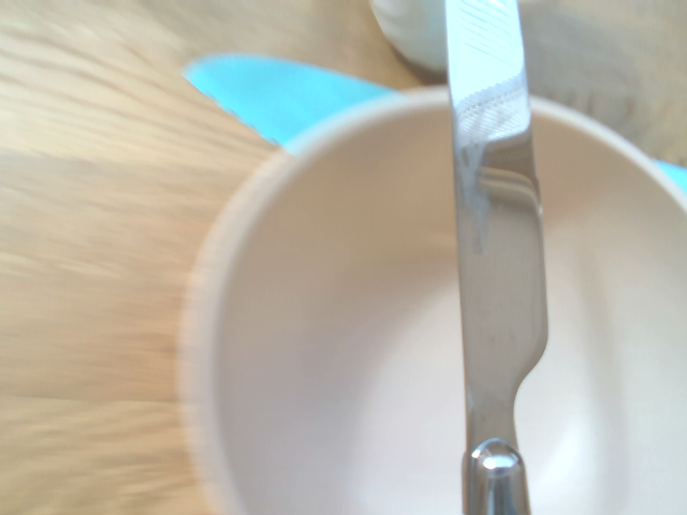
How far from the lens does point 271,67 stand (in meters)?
0.250

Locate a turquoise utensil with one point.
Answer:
[291,96]

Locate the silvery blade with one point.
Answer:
(496, 268)

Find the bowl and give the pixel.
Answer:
(323, 354)
